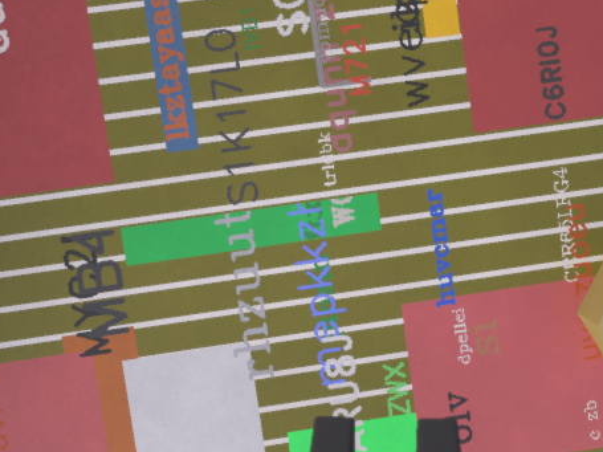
Between the spot at pixel column 232, row 404 and the spot at pixel column 40, row 137, what's the distance?
A: 0.014 m B: 0.027 m C: 0.053 m D: 0.105 m
Answer:
D: 0.105 m
Tell me how far into the scene the spot at pixel column 463, row 151 sits, measured from the camera.
A: 0.155 m B: 0.252 m C: 0.096 m D: 0.059 m
Answer:
B: 0.252 m
Can you estimate how far the spot at pixel column 542, row 199 is from the spot at pixel column 463, row 151?
Answer:
0.031 m
